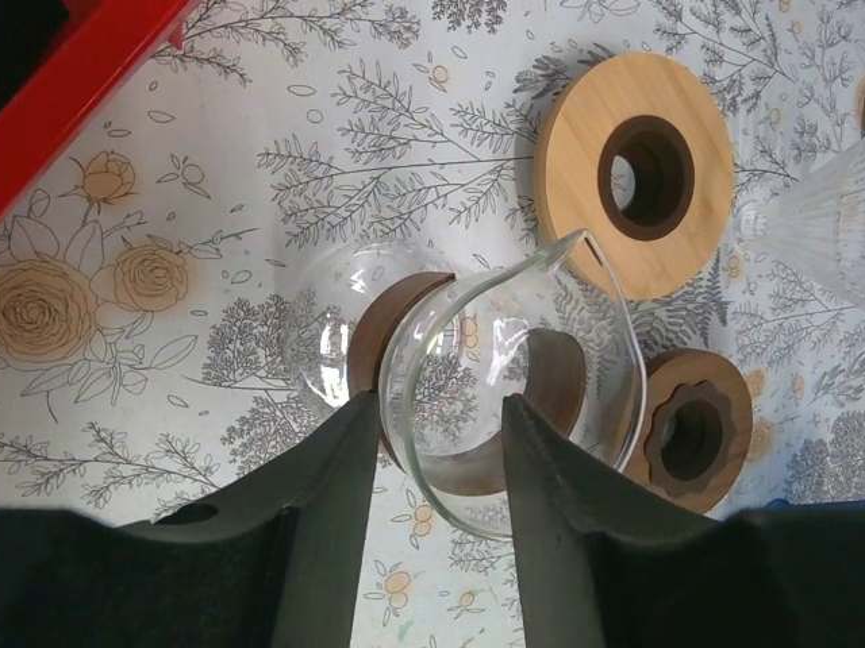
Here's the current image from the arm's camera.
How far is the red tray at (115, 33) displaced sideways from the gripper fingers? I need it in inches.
3.3 inches left

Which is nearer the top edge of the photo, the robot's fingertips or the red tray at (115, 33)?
the red tray at (115, 33)

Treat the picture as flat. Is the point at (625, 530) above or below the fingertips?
below

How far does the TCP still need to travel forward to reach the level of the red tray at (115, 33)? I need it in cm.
approx. 7.0 centimetres

